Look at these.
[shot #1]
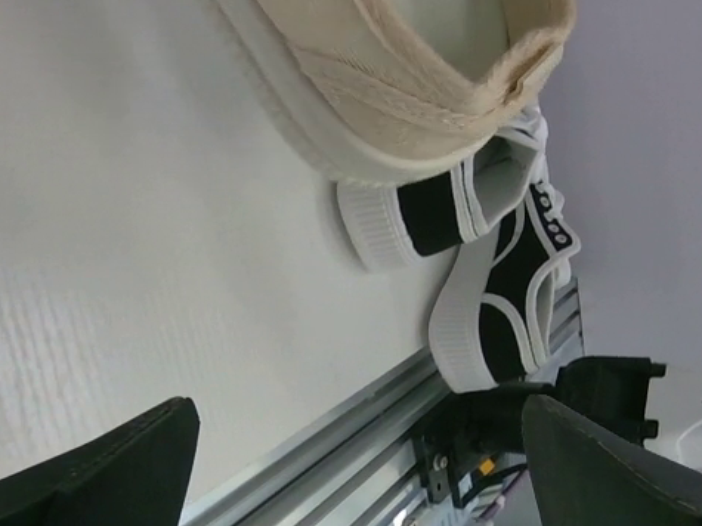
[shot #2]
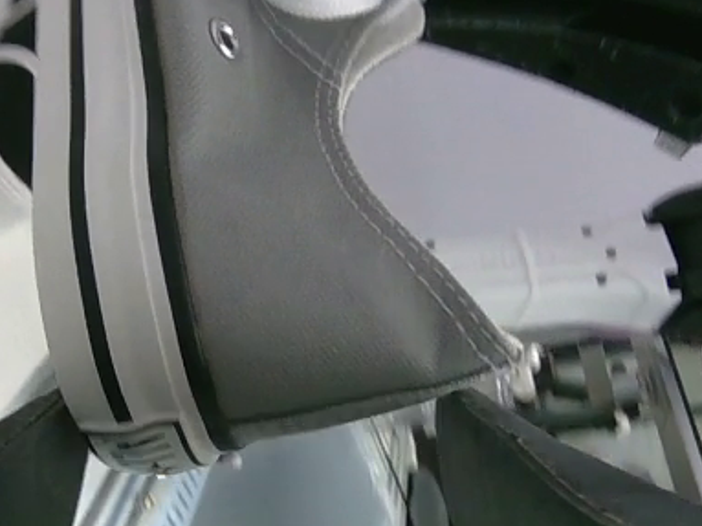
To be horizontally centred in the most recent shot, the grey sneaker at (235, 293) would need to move right.
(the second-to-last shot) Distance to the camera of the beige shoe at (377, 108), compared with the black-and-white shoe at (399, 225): closer.
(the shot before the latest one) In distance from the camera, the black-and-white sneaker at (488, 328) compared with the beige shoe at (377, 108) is farther.
